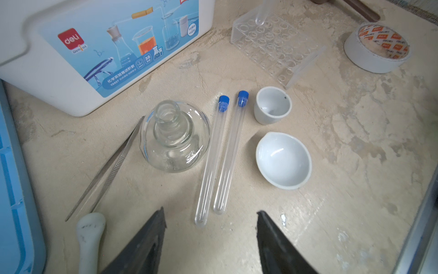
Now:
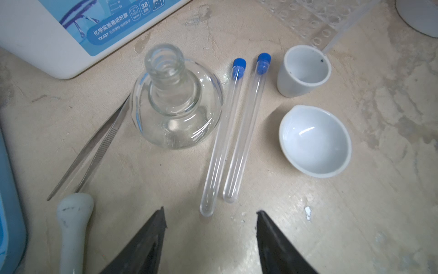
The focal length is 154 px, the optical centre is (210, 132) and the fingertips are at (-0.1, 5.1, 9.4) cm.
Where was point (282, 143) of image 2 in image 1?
[258, 163]
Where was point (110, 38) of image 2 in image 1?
[119, 83]
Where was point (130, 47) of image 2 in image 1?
[135, 87]
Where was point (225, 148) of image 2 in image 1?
[214, 169]
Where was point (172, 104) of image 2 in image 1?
[172, 138]
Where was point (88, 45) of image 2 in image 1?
[102, 90]
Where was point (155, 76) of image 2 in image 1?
[160, 123]
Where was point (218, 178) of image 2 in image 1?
[209, 194]
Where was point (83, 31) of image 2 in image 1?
[100, 81]
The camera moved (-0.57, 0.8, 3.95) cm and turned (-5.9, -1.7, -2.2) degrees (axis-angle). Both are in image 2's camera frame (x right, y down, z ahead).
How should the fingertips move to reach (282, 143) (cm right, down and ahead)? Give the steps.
In image 1: (258, 163)
Lens distortion: small
Corrected for the turn = (258, 163) rotated by (5.9, 1.7, 2.2) degrees = (261, 149)
Parallax in x = 261 - 282 = -21 px
Pixels from centre = 261 - 210 = 51 px
Depth = (focal length * move right - pixels from centre * move ahead) / parallax = (154 * (-0.57) - 51 * 3.95) / (-21) = (-87.78 - 201.45) / (-21) = -289.23 / (-21) = 13.8 cm
Right of the camera = (x - centre x) * depth / focal length = (282 - 210) * 13.8 / 154 = 6.5 cm
Down from the camera = (y - centre y) * depth / focal length = (143 - 132) * 13.8 / 154 = 1.0 cm
Offset = (right, down, depth) - fingertips = (6.5, 1.0, 13.8) - (-0.1, 5.1, 9.4) = (6.6, -4.1, 4.4) cm
Would closing now pinch that exact spot? no
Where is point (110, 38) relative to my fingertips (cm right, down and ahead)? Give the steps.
In image 1: (119, 83)
Lens distortion: small
Corrected for the turn = (119, 83) rotated by (5.9, 1.7, 2.2) degrees = (124, 62)
Parallax in y = 62 - 38 = 24 px
Pixels from centre = 62 - 132 = -70 px
Depth = (focal length * move down - pixels from centre * move ahead) / parallax = (154 * 0.8 - (-70) * 3.95) / 24 = (123.2 - (-276.5)) / 24 = 399.7 / 24 = 16.7 cm
Right of the camera ~ -10.9 cm
Down from the camera ~ -9.6 cm
Offset = (right, down, depth) - fingertips = (-10.9, -9.6, 16.7) - (-0.1, 5.1, 9.4) = (-10.8, -14.7, 7.3) cm
Would closing now pinch that exact spot? no
